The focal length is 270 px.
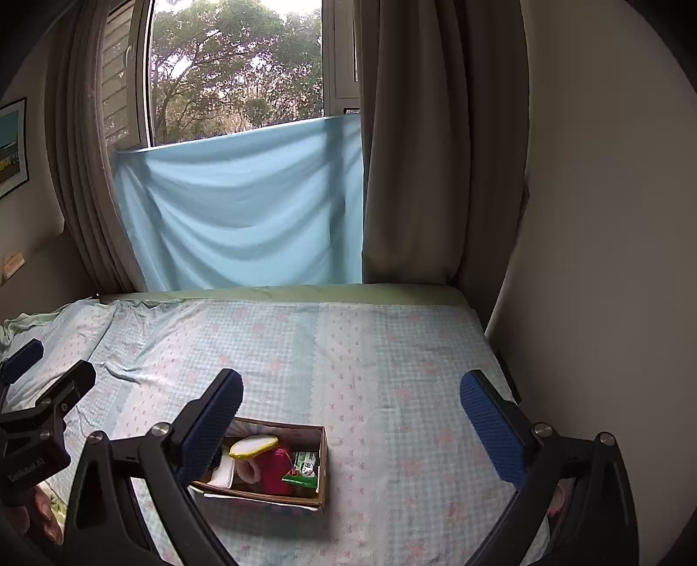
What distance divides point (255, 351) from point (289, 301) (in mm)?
251

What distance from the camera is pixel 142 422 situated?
536 millimetres

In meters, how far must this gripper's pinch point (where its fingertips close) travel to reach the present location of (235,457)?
0.452

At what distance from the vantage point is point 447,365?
708 mm

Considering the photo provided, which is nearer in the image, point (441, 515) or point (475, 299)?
point (441, 515)

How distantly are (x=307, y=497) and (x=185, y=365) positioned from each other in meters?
0.554

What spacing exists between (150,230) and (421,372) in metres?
1.415

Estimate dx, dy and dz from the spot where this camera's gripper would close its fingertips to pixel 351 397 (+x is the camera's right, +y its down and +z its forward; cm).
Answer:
(0.4, 21.6, 52.1)

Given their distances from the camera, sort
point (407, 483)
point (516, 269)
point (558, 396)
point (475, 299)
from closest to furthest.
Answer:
point (407, 483) < point (558, 396) < point (516, 269) < point (475, 299)

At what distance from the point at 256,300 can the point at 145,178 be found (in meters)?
0.870

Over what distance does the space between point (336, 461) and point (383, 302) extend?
0.571 m

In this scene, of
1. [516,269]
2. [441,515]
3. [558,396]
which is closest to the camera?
[441,515]

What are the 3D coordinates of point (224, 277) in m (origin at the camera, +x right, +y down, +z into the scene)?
(-0.646, -0.105, 1.274)

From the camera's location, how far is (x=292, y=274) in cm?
127.3

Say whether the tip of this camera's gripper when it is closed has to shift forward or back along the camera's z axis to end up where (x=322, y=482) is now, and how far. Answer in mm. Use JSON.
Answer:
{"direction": "forward", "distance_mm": 273}

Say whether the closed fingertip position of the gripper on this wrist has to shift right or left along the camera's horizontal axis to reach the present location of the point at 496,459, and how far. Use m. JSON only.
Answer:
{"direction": "right", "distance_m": 0.054}

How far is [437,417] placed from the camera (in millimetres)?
585

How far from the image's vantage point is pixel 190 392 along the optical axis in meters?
0.643

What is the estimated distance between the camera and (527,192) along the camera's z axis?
27.90 inches

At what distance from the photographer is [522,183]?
70.3 centimetres

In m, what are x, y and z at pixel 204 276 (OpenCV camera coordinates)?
(-0.767, -0.117, 1.268)

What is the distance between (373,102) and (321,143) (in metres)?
0.315

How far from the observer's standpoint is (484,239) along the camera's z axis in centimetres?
87.4

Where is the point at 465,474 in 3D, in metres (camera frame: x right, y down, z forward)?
(0.257, 0.390, 0.455)

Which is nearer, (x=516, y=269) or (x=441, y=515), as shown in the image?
(x=441, y=515)

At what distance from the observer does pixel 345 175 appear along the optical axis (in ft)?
3.264

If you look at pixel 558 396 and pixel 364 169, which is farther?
pixel 364 169
